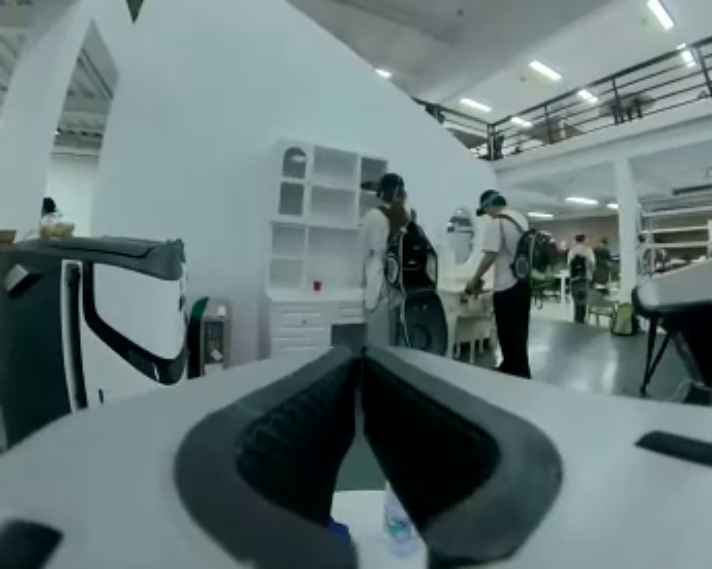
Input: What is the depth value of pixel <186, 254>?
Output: ~210.0 cm
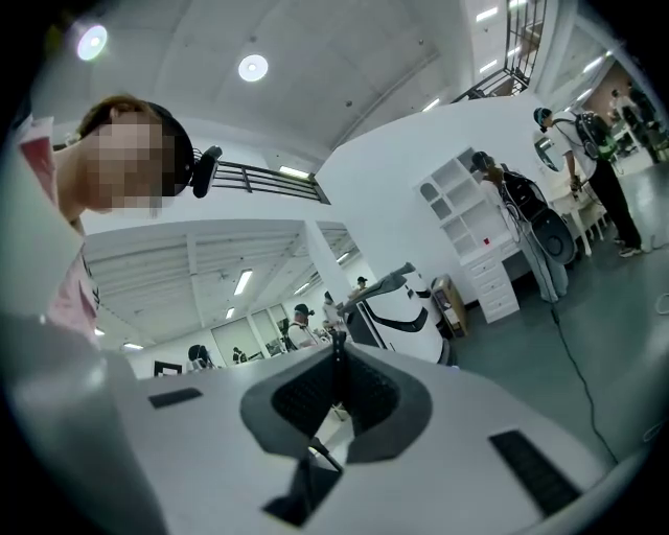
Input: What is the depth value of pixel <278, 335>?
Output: ~503.6 cm
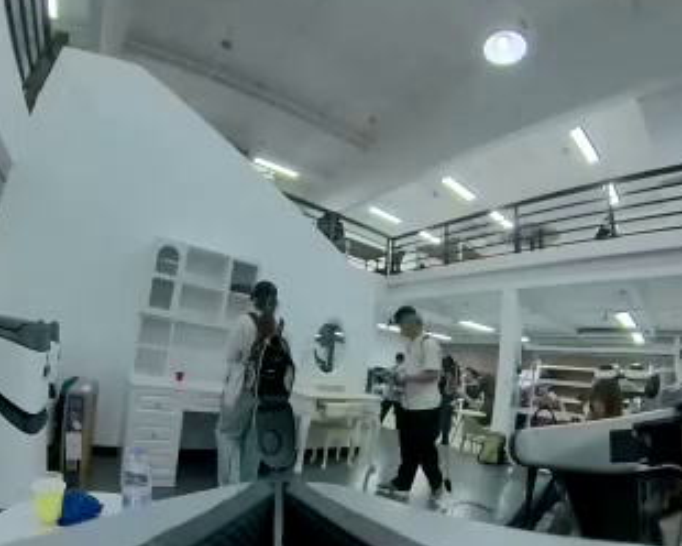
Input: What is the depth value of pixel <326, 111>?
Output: ~669.0 cm
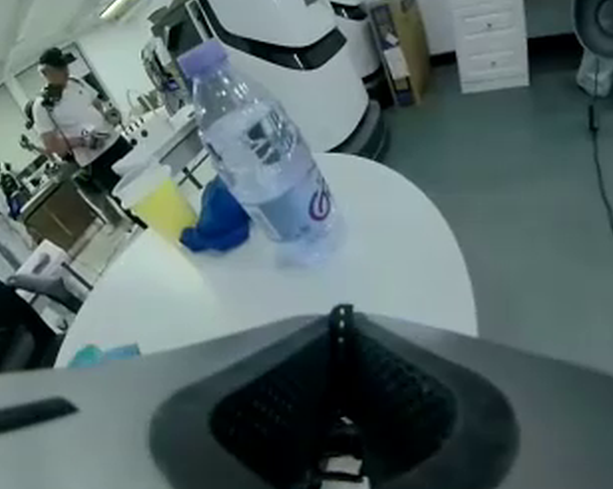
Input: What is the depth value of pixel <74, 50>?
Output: ~375.7 cm
